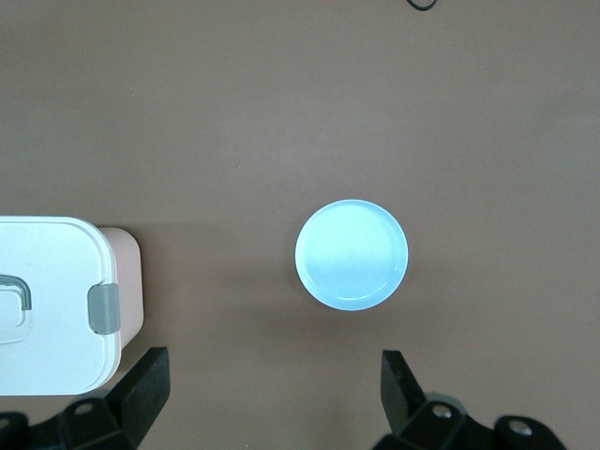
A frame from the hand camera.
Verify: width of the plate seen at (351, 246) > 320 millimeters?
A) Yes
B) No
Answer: B) No
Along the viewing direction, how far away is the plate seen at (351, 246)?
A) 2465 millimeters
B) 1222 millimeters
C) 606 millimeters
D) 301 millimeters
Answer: C) 606 millimeters
